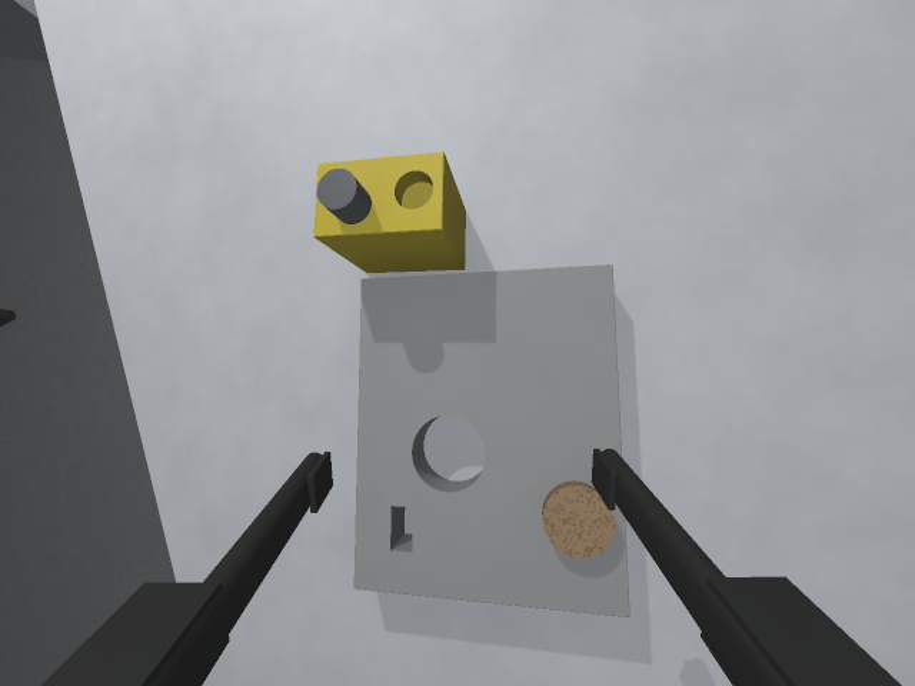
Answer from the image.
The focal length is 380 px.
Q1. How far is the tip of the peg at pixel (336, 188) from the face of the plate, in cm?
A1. roughly 1.8 centimetres

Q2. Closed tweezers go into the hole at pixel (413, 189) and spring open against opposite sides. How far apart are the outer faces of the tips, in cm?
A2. roughly 2.1 centimetres

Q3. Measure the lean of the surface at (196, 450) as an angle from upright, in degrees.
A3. roughly 90 degrees

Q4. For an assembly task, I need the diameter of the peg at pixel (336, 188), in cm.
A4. roughly 2.1 centimetres

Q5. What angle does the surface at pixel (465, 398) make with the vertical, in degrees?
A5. roughly 90 degrees

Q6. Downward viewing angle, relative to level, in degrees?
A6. roughly 78 degrees

